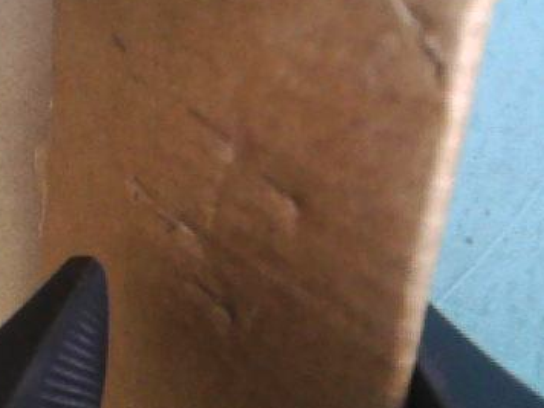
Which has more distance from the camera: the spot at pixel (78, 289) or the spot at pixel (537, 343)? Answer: I think the spot at pixel (537, 343).
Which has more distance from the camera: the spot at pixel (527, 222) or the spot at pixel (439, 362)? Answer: I think the spot at pixel (527, 222).
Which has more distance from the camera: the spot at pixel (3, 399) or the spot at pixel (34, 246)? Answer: I think the spot at pixel (34, 246).
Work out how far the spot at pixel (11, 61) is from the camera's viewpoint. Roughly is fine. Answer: About 20 centimetres.
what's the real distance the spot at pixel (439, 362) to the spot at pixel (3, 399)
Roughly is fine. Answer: Around 5 centimetres, point to point.
